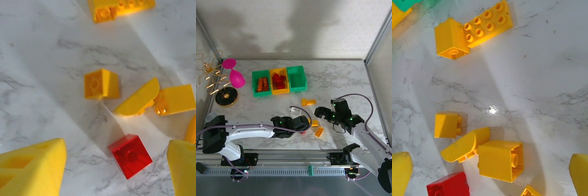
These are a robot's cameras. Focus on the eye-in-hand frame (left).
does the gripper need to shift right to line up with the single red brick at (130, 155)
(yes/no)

yes

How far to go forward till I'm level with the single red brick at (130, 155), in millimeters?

43 mm

